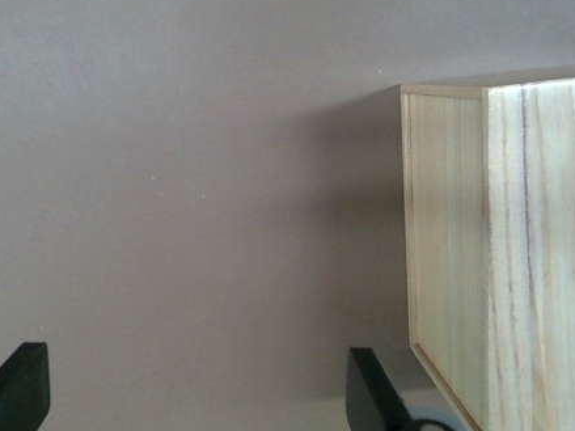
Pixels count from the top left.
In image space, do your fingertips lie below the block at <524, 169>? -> yes
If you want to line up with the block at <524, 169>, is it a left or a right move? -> right
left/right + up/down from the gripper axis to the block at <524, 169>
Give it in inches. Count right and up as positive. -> 9.9, 2.1
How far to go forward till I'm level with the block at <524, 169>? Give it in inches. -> 10.1
